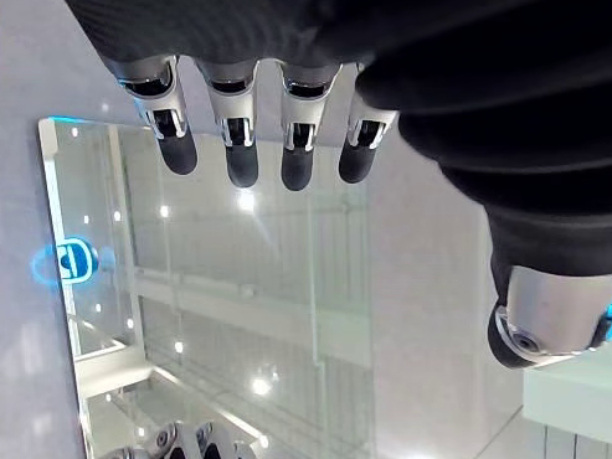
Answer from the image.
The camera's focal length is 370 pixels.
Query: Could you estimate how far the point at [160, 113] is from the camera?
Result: 11.4 centimeters
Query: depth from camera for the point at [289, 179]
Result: 22.0 centimeters
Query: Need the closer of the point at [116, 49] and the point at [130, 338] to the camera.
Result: The point at [116, 49]
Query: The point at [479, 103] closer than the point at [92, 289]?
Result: Yes
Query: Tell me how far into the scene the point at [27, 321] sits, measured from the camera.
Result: 38.2 centimeters
